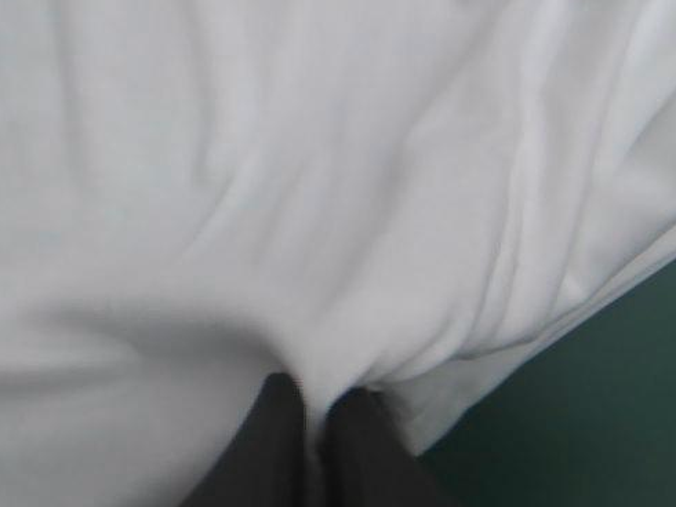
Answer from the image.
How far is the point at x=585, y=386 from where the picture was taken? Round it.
approximately 20 cm

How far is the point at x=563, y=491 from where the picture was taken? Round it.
approximately 20 cm

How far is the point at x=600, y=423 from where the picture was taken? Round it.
approximately 20 cm

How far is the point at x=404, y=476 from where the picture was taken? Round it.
approximately 9 cm

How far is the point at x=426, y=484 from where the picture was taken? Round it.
approximately 8 cm

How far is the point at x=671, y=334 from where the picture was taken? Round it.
approximately 20 cm

